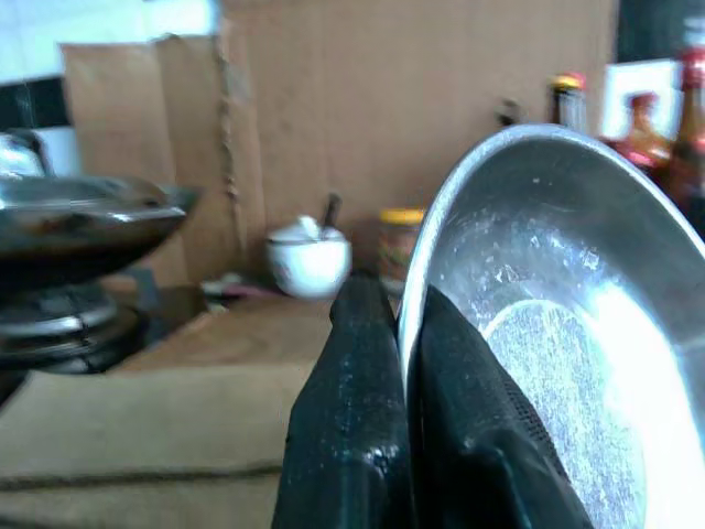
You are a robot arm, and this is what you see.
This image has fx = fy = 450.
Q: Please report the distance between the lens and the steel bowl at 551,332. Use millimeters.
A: Somewhere near 154 millimeters.
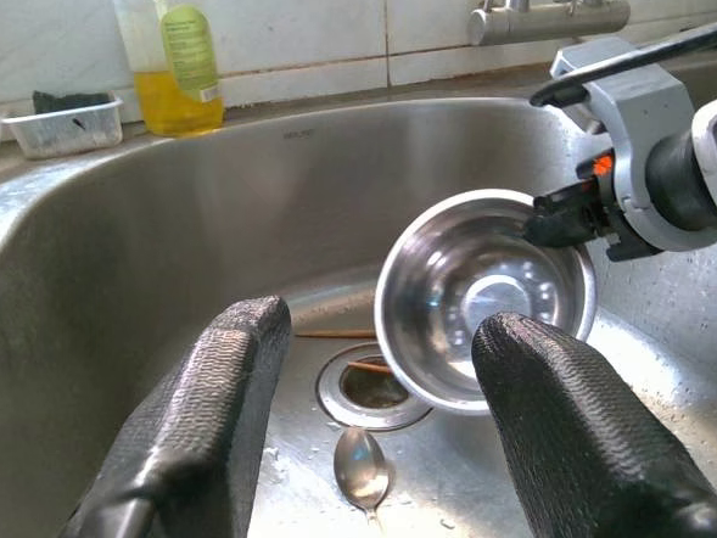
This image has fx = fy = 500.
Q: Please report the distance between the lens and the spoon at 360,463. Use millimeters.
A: Somewhere near 331 millimeters.
